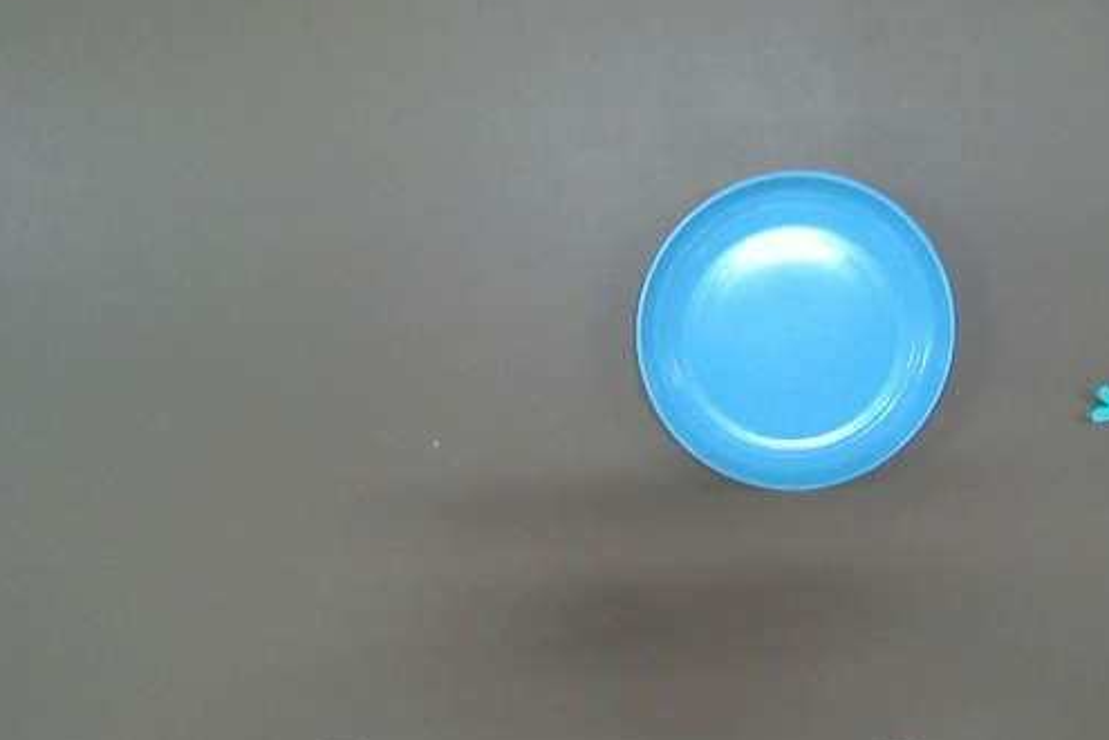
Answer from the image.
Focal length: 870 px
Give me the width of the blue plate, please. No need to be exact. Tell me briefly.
Looks like 20 centimeters.
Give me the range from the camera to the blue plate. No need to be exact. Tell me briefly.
Maybe 55 centimeters.
